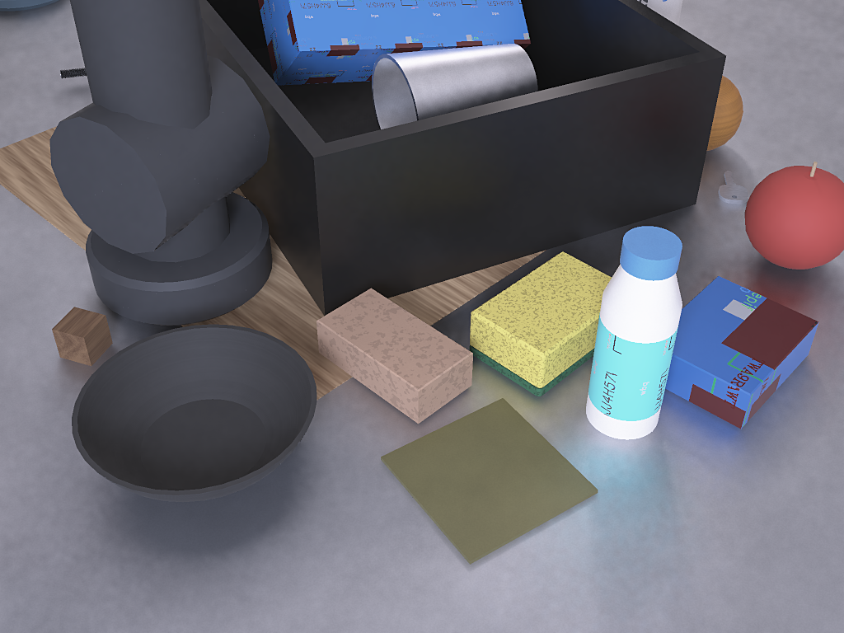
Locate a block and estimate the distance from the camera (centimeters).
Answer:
(82, 336), 62.7 centimeters

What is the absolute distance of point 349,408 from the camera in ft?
2.015

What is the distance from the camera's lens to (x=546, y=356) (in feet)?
1.974

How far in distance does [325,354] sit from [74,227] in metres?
0.238

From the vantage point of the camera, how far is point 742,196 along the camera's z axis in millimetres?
784

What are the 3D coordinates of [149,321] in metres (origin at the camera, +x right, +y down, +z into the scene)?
(-0.174, 0.003, 0.665)

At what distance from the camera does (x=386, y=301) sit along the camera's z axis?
64.7 centimetres

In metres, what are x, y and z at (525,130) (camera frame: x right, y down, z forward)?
(0.066, -0.118, 0.662)

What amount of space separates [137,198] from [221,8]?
385 mm

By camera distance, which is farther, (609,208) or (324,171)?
(609,208)

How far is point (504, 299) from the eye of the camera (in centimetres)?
63.9

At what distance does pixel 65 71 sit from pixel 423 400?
0.524 meters

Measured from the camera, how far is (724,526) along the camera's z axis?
21.57 inches

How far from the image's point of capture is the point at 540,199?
0.704m

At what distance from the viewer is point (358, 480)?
0.571 meters

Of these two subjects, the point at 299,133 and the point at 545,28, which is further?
the point at 545,28

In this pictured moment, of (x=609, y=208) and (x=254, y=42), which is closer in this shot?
(x=609, y=208)

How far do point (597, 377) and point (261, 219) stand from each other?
258 millimetres

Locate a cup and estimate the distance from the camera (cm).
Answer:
(447, 81), 76.9 cm
